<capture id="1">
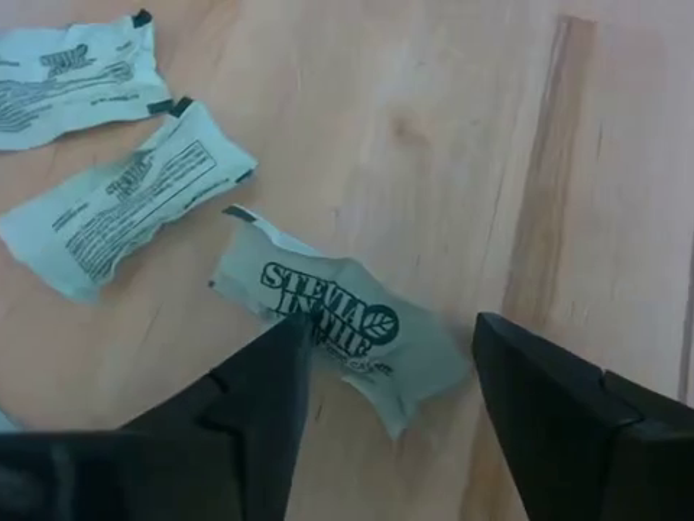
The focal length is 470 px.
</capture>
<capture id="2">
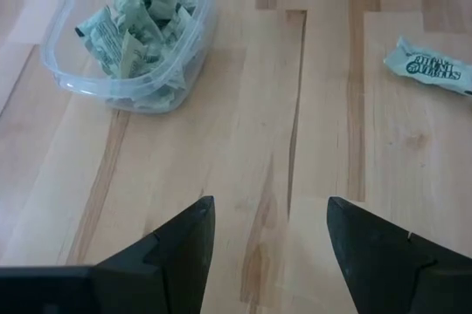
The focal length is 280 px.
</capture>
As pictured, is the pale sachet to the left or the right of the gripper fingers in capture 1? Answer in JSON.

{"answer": "left"}

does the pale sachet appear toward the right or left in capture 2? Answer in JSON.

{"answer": "right"}

